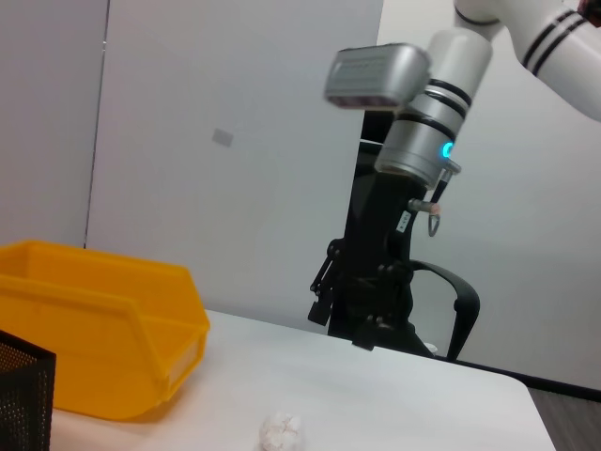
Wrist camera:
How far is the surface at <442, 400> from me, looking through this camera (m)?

0.669 meters

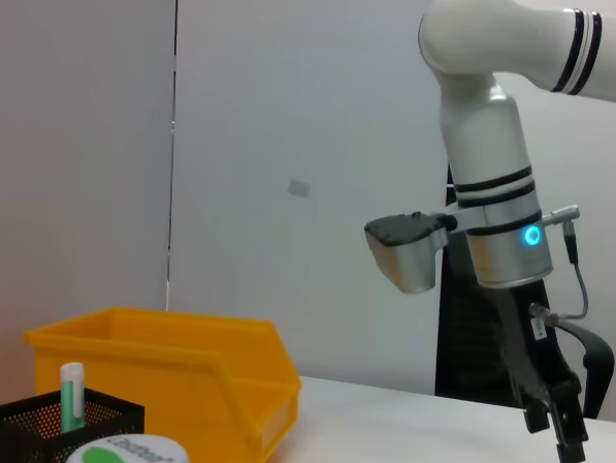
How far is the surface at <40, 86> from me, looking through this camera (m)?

0.634 meters

